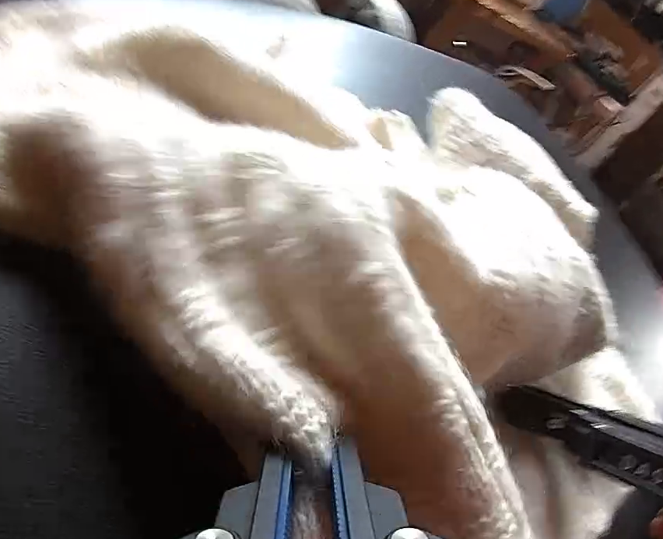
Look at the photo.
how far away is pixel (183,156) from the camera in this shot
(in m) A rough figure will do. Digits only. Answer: 0.15
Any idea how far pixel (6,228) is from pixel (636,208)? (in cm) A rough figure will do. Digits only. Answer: 278
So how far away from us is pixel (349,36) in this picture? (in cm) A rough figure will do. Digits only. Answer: 44
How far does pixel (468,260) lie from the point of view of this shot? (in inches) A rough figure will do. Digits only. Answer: 7
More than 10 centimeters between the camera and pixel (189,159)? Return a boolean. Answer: true
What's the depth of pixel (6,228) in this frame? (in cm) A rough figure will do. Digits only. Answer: 16
